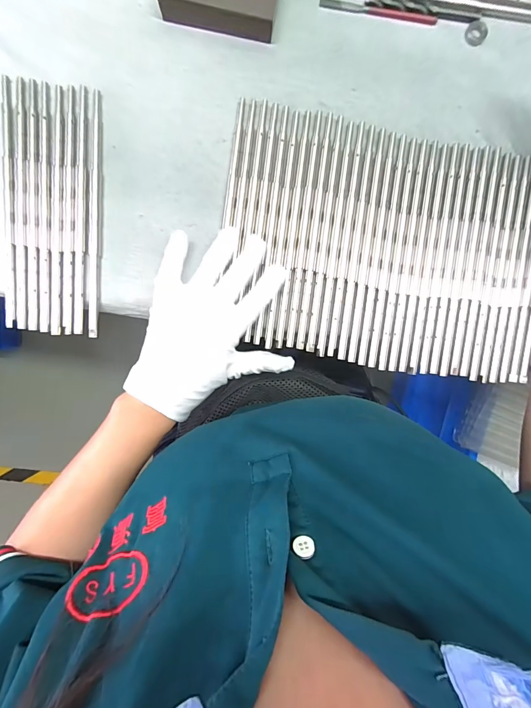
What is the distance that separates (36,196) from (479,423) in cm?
72.0

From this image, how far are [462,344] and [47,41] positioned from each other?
456 mm

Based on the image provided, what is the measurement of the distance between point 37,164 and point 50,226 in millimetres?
53

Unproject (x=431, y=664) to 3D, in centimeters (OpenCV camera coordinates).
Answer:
(5.6, 10.5, 11.7)

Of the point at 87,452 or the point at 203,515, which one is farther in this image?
the point at 87,452

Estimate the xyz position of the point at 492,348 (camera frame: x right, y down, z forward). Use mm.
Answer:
(215, -6, 331)

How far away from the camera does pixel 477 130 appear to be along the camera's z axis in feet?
1.072

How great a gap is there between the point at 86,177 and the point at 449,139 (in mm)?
332

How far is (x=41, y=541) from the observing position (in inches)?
10.86

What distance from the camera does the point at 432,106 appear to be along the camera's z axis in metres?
0.324

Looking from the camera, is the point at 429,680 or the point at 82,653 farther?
the point at 82,653

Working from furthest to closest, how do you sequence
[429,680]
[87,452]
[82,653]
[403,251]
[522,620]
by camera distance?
[403,251] → [87,452] → [82,653] → [522,620] → [429,680]

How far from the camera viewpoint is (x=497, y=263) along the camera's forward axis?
1.075 feet

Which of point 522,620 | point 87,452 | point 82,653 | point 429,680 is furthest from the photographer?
point 87,452

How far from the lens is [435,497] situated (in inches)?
7.38

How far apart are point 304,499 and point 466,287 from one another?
0.842 feet

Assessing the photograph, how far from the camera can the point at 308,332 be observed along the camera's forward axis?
1.062 ft

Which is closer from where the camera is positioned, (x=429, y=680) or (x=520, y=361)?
(x=429, y=680)

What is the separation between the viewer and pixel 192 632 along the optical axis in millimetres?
154

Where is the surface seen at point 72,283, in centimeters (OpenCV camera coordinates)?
(-17.1, -6.3, 31.0)

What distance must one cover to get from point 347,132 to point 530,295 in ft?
0.746

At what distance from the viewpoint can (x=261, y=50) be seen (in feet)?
1.022

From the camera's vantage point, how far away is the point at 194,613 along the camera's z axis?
159 mm
